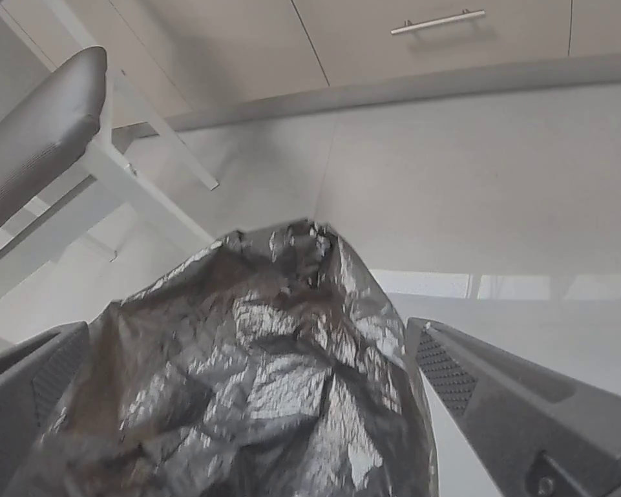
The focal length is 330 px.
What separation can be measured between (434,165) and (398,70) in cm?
18.7

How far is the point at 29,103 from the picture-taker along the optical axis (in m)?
0.319

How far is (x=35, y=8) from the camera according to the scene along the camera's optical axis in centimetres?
49.8

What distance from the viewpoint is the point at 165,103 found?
30.30 inches

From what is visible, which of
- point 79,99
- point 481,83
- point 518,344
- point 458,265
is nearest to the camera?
point 79,99

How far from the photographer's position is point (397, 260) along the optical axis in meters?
0.552

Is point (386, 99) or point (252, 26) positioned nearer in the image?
point (252, 26)

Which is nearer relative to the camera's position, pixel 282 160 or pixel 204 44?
pixel 204 44

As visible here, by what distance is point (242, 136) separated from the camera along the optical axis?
839 millimetres

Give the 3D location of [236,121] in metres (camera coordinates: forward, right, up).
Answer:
(0.873, -0.202, 0.352)

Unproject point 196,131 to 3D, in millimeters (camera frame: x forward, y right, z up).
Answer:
(930, -343, 348)

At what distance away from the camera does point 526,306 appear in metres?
0.452

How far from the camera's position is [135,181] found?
0.275 metres

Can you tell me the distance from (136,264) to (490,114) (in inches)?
33.16

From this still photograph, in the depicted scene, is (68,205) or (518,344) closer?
(68,205)

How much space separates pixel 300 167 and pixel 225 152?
243mm

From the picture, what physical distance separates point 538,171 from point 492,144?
99 mm

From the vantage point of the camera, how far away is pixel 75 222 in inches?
10.61

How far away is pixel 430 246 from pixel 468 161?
178mm

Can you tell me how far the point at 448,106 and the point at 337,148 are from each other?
0.830 feet

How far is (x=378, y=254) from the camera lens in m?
0.568

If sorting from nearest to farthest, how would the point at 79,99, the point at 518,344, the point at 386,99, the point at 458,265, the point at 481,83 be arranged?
the point at 79,99, the point at 518,344, the point at 458,265, the point at 481,83, the point at 386,99

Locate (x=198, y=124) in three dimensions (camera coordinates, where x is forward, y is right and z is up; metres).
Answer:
(0.907, -0.330, 0.362)
